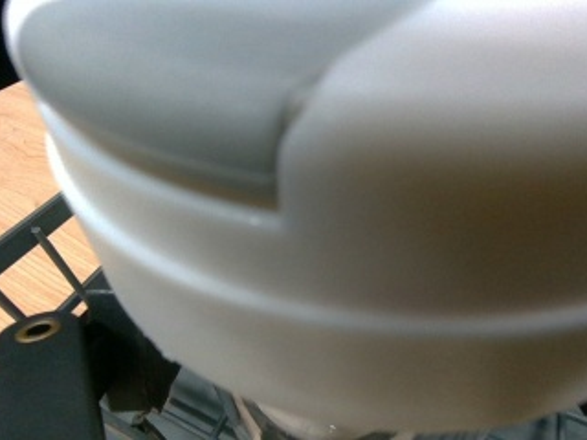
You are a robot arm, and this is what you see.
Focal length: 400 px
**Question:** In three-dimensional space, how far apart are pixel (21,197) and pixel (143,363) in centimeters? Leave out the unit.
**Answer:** 28.8

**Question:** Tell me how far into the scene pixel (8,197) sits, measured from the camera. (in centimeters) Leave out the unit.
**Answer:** 30.0

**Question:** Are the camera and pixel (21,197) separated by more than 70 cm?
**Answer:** No.

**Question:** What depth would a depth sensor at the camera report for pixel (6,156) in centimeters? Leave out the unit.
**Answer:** 33.7

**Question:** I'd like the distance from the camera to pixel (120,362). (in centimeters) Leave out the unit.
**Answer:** 7.3

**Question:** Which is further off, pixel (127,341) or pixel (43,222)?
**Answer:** pixel (43,222)

